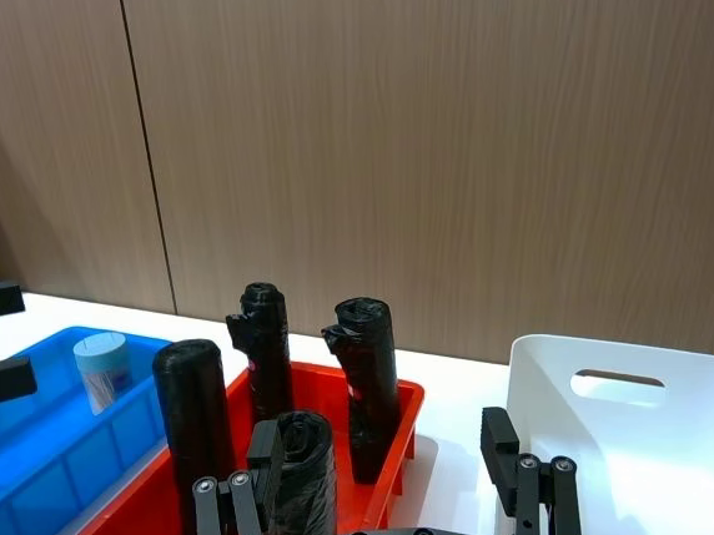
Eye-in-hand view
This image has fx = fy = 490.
Question: What's the depth of the point at column 593, row 167 in this frame?
Answer: 516 millimetres.

Question: how far away is the point at column 175, row 437 from the camera in this shot
Answer: 341 millimetres.

Question: What depth does the camera see the point at column 312, row 469 at?
Answer: 239 millimetres.

Question: How far into the scene is the point at column 327, row 473, counting from the camera?
Answer: 248 millimetres.

Question: From the camera's point of view, is the point at column 217, row 115 or the point at column 154, row 298 farther away?
Answer: The point at column 154, row 298.

Question: Depth estimate for the point at column 102, row 202, please.
Answer: 738 millimetres.

Question: Estimate, in the real 3D scene, the distance from the point at column 593, row 167 to the point at column 312, row 469.
Answer: 440 millimetres.

